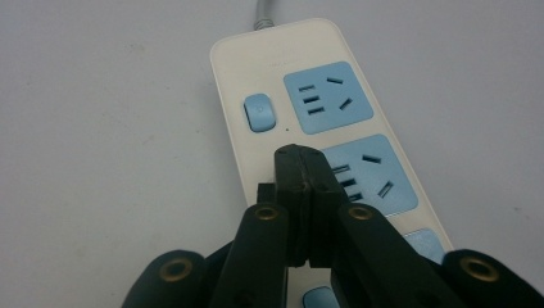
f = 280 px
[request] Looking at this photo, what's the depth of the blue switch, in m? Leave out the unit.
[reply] 0.125
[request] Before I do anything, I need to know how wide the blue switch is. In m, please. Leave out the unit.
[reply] 0.011
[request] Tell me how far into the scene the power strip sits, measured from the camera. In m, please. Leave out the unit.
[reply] 0.138
